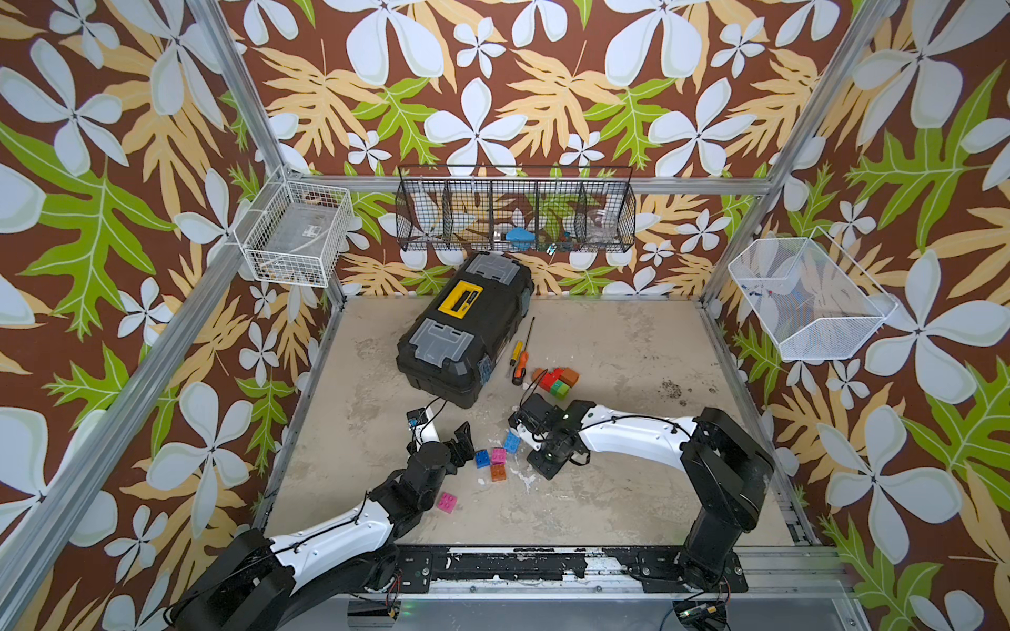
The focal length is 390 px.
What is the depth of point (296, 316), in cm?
103.6
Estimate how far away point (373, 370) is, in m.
1.061
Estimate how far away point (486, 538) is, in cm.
80.1
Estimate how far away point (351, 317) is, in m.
1.196
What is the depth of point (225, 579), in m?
0.432
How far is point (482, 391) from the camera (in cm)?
101.3
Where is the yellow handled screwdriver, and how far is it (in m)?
(518, 348), 1.092 m
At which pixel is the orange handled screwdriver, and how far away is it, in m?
(522, 363), 1.060 m
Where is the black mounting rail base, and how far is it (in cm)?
(421, 570), 75.5 cm
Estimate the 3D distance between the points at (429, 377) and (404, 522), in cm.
34.8
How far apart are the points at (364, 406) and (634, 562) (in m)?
0.712
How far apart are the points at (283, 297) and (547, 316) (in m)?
0.720
